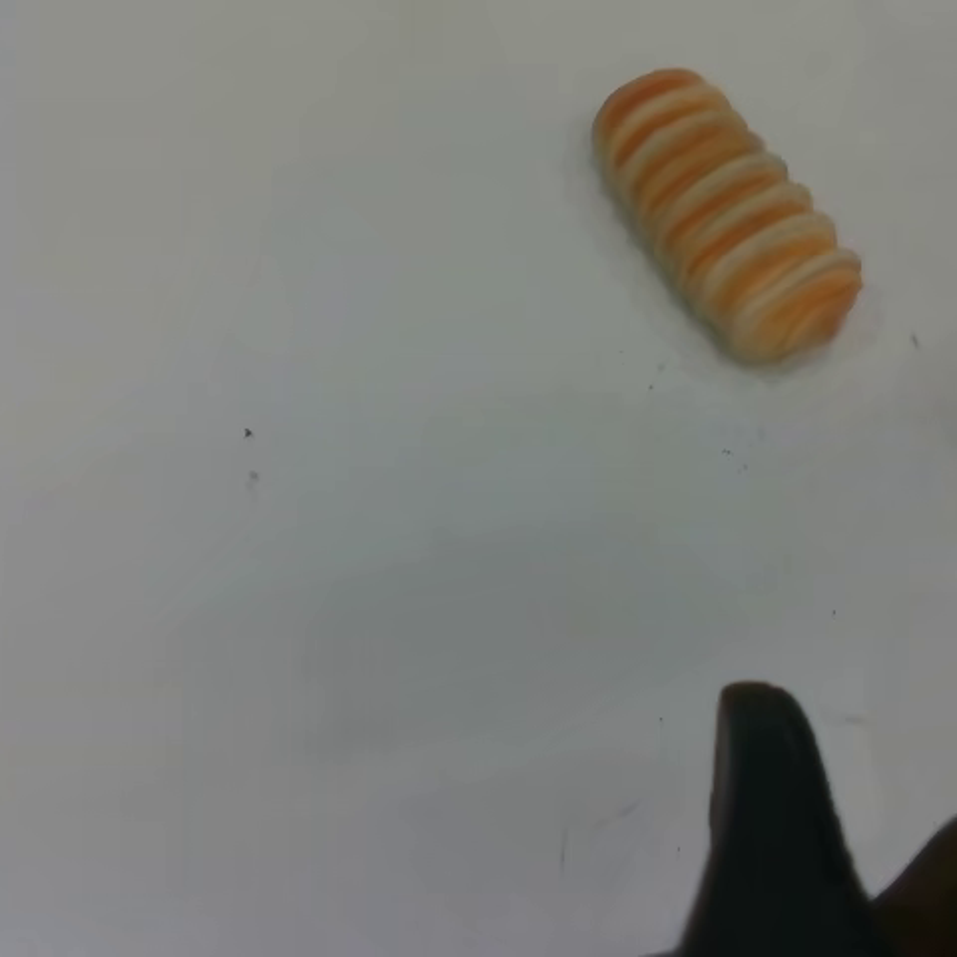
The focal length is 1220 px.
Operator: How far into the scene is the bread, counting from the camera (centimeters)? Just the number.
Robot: 48.1
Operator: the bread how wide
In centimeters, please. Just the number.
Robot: 6.2
